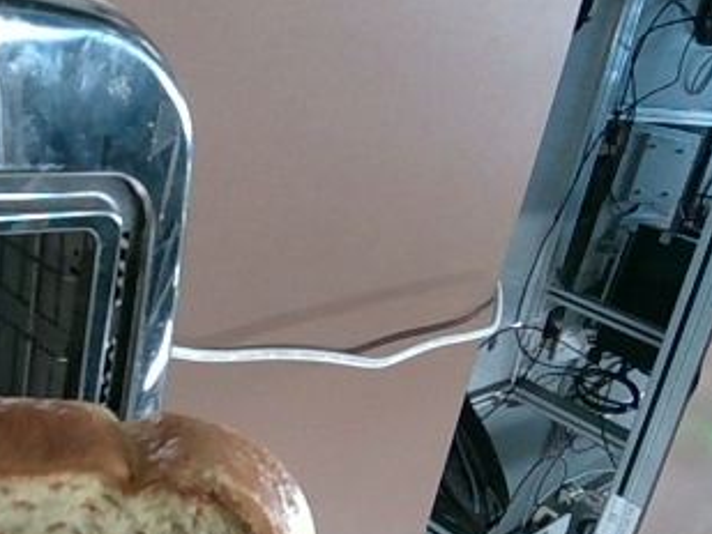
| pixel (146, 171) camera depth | 9.0 inches. |
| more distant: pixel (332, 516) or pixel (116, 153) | Pixel (332, 516). |
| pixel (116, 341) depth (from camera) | 9.5 inches. |
